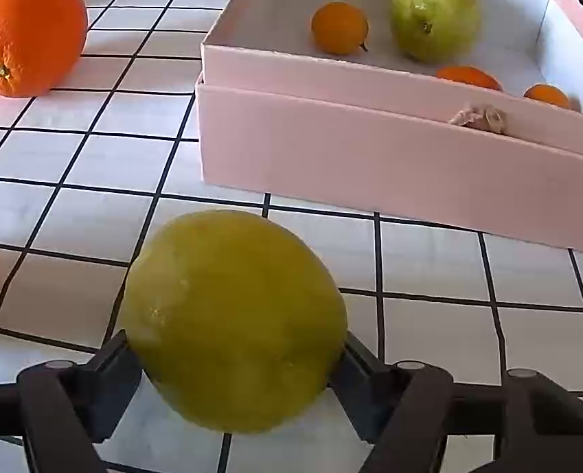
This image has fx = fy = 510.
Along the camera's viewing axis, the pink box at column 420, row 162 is 0.19 meters out.
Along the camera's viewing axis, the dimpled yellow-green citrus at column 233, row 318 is 0.11 meters out.
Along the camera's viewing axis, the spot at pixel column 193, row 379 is 0.11 meters out.
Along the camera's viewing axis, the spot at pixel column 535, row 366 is 0.17 meters out.
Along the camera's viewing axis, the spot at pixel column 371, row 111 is 0.18 meters out.
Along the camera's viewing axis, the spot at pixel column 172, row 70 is 0.28 meters out.
